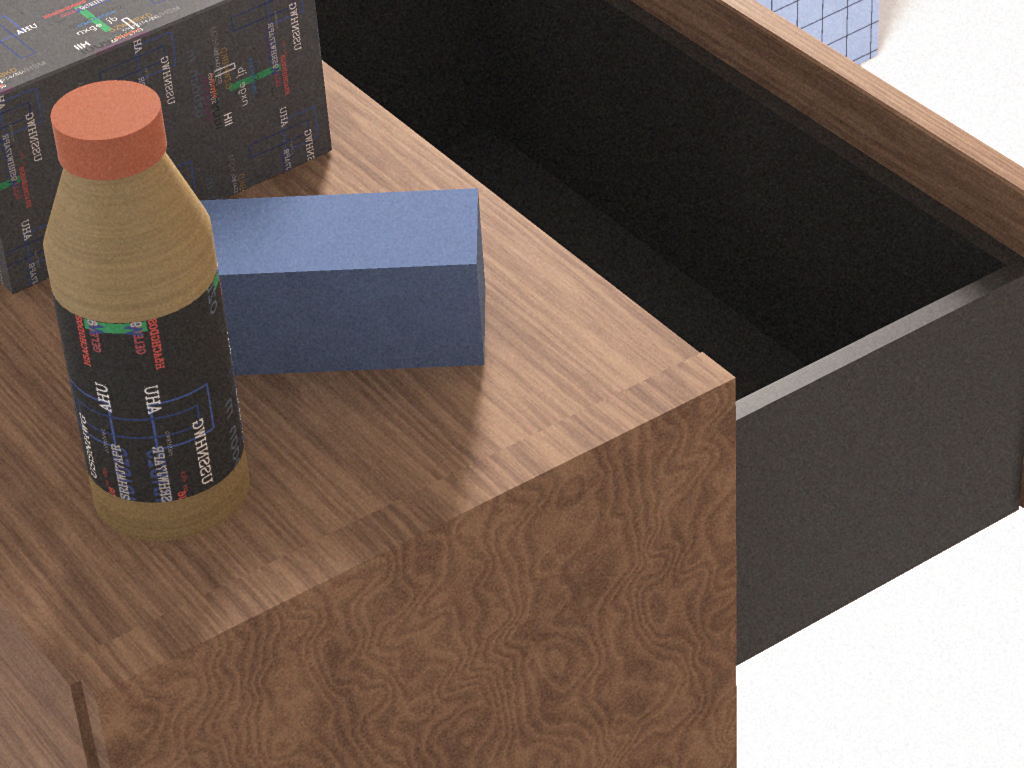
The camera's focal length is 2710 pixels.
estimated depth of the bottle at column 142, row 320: 29.7 inches
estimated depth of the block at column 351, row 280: 33.1 inches
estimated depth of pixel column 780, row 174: 41.9 inches
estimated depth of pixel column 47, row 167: 34.9 inches
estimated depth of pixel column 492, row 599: 32.8 inches
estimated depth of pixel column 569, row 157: 47.4 inches
